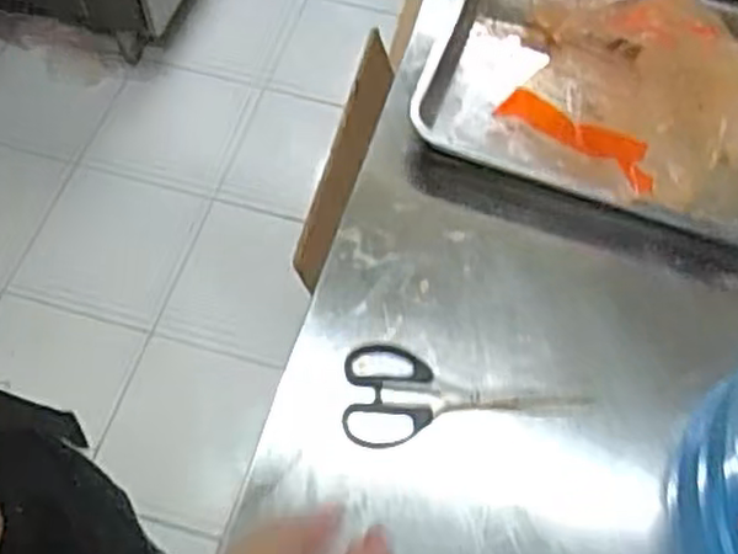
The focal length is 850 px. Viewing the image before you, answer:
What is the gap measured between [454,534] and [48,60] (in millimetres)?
1438

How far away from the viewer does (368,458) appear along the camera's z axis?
0.677 meters

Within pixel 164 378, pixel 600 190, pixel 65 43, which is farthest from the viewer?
pixel 65 43

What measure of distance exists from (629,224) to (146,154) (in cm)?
115.8

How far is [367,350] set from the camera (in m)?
0.709

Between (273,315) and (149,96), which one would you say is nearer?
(273,315)

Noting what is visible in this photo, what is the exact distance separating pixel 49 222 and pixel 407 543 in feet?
3.997

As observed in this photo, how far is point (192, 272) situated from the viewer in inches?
63.09

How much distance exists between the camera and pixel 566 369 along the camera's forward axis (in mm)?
717

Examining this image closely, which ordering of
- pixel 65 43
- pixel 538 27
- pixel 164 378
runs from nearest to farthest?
pixel 538 27 < pixel 164 378 < pixel 65 43

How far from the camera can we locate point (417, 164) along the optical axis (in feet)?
2.654

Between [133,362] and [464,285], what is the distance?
0.932 m

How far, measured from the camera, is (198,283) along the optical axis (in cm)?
159.7

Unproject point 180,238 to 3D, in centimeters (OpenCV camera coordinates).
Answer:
(-35.9, -7.6, 162.9)

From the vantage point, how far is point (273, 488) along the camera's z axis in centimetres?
66.3

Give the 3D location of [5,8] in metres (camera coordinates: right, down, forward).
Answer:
(-0.736, -0.545, 1.691)

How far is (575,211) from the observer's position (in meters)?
0.794

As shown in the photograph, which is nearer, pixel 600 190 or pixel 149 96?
pixel 600 190

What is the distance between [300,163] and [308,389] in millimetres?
1034

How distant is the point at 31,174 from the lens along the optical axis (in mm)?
1673

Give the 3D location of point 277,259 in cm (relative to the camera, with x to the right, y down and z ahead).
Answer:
(-17.2, -3.6, 160.7)

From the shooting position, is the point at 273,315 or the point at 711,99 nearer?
the point at 711,99

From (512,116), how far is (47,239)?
3.685 feet
